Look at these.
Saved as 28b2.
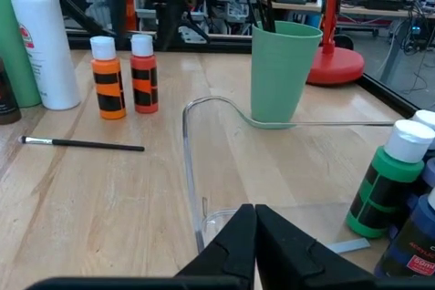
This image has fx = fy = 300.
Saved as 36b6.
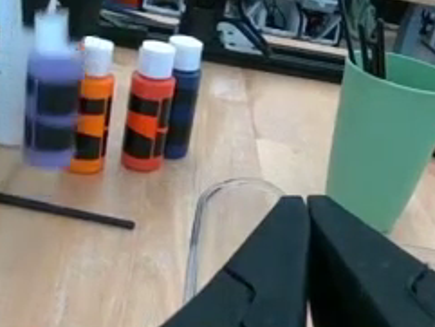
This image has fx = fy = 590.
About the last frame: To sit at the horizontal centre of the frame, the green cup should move left.
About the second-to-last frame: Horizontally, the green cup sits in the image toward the right.
